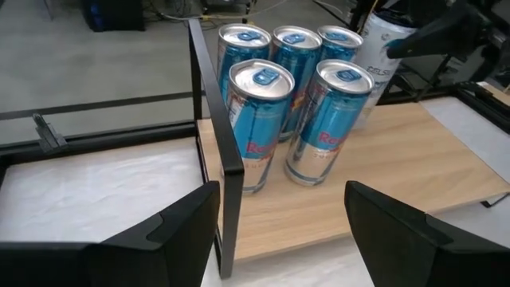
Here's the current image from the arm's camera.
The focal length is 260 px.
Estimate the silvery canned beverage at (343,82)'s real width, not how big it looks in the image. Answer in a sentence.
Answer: I'd say 1.8in.
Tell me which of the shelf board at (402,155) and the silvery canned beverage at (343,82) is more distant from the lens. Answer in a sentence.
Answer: The shelf board is further away.
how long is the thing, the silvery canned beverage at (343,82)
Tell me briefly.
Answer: Maybe 5.3in.
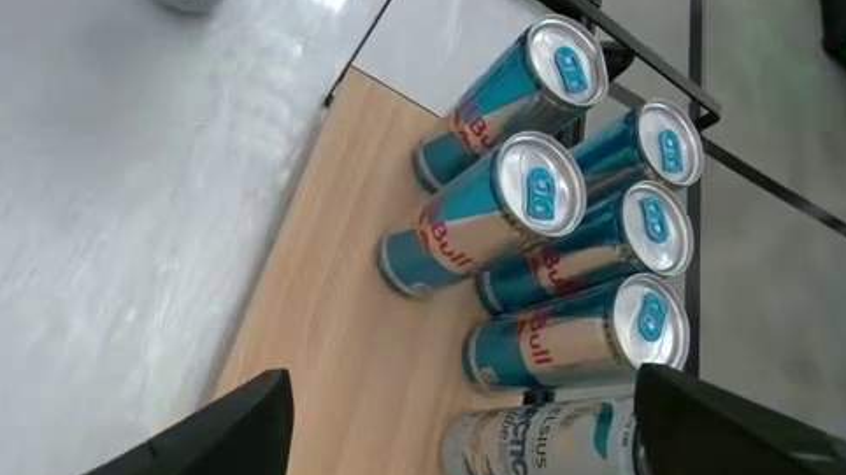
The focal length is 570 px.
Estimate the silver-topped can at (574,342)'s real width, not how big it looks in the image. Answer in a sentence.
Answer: I'd say 1.8in.
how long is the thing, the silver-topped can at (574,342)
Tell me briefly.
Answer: Maybe 5.4in.
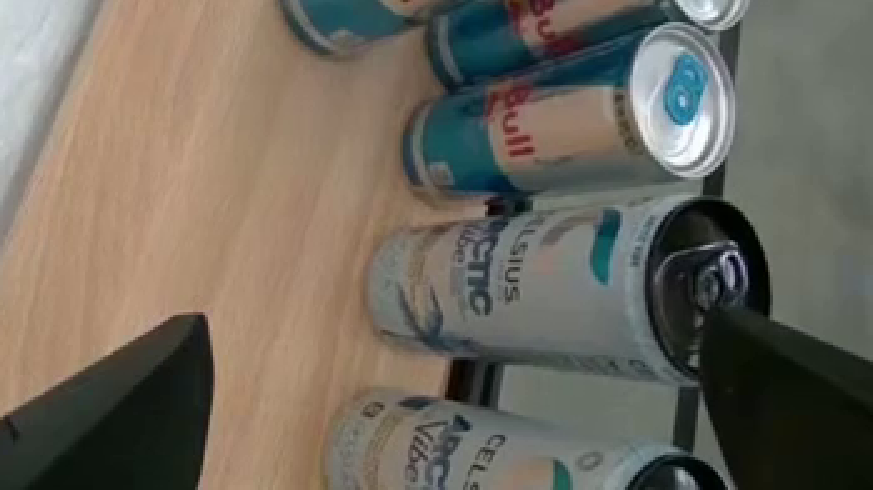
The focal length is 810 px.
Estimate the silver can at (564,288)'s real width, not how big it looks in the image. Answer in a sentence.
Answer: I'd say 2.0in.
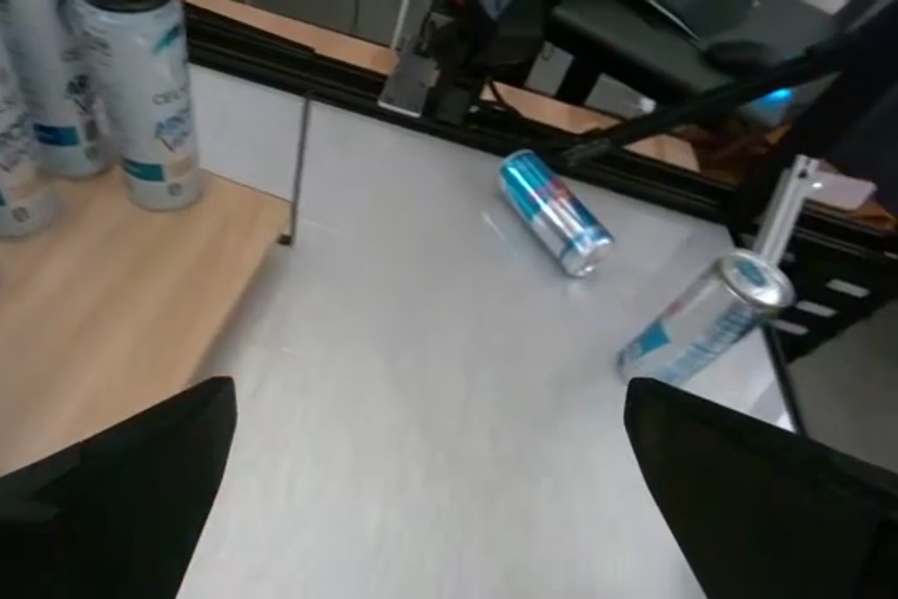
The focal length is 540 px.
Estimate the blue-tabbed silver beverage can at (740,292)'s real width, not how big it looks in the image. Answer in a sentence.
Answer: I'd say 2.0in.
